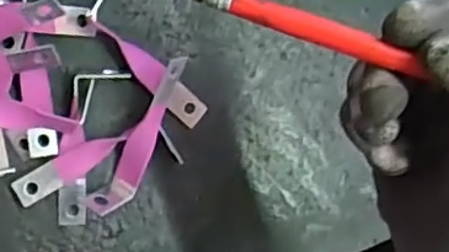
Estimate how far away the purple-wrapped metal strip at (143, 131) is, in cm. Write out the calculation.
Opposite edges: (187, 58), (93, 212)
Real size ~ 11.7 cm
Size in the image = sqrt((187 - 93)**2 + (212 - 58)**2) = 180 px
Focal length ~ 710 px
Distance = focal length * real size / size in the image = 710 * 11.7 / 180 = 46.1 cm
